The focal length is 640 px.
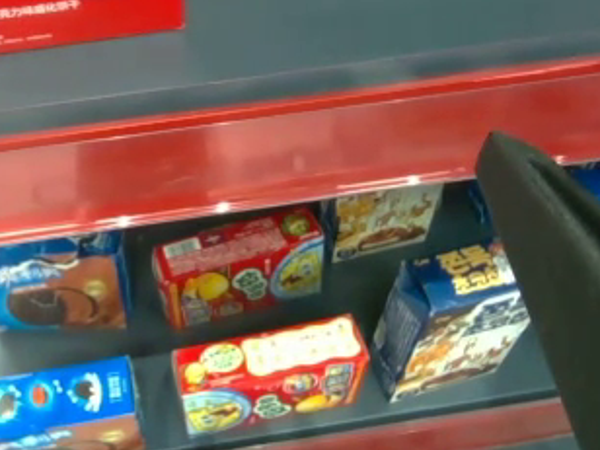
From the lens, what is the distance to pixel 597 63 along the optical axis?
0.236 meters

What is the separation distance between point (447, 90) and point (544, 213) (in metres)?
0.119

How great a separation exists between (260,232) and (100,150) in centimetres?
31.8

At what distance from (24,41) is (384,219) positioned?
40.2cm

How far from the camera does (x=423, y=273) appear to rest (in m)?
0.443

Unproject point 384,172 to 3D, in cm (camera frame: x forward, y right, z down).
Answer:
(23.5, 2.9, -1.9)

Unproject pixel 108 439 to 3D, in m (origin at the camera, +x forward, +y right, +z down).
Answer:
(0.445, -0.137, 0.153)

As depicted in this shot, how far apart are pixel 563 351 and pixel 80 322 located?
0.479m

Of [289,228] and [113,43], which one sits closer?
[113,43]

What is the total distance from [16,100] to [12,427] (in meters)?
0.299

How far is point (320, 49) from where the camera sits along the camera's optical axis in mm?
224

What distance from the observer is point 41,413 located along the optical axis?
1.374ft

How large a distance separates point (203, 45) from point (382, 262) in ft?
1.336

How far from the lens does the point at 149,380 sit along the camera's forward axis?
50.6 centimetres

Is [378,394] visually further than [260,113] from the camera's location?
Yes

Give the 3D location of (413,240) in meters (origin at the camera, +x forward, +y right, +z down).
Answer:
(0.617, 0.101, 0.013)

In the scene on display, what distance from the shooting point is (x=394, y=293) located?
467 mm

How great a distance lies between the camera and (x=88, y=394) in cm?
43.0

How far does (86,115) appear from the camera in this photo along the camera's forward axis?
0.199 m

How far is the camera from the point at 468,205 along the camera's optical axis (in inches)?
26.07
